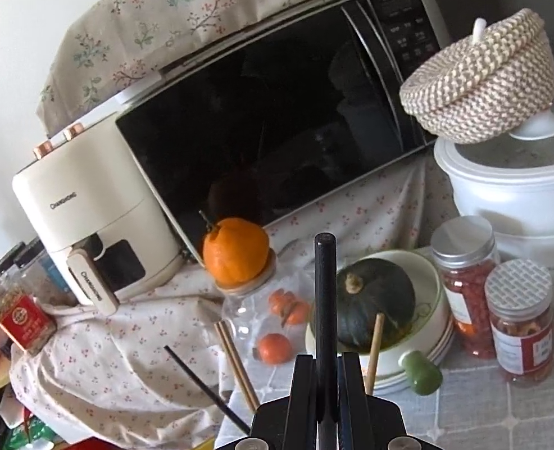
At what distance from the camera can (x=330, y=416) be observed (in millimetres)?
105

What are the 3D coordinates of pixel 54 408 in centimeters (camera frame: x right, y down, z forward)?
(-43.3, 33.3, 63.5)

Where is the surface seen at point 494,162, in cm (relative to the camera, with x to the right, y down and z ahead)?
(20.2, -6.2, 34.4)

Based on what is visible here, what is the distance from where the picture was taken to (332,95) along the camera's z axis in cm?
54.4

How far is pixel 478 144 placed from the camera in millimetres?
383

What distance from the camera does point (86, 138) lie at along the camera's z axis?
587mm

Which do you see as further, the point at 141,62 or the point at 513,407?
the point at 141,62

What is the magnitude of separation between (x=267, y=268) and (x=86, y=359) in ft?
1.34

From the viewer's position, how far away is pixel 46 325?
0.69m

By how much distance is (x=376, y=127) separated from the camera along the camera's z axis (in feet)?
1.87

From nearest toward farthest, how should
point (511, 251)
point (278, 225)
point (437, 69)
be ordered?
point (511, 251) → point (437, 69) → point (278, 225)

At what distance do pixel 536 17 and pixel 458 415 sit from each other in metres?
0.40

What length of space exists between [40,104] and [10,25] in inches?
19.07

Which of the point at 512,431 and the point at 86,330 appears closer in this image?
the point at 512,431

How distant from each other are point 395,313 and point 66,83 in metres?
0.46

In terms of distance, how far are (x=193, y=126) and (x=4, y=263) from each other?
57.4cm

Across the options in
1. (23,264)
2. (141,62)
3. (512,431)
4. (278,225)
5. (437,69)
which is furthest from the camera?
(23,264)

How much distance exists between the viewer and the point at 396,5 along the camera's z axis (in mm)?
490

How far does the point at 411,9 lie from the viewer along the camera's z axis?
494 millimetres

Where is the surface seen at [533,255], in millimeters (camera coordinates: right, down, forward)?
(242, 26, 333)

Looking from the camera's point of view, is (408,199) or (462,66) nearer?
(462,66)

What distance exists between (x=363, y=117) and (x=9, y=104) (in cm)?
75.6

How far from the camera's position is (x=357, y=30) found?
493mm
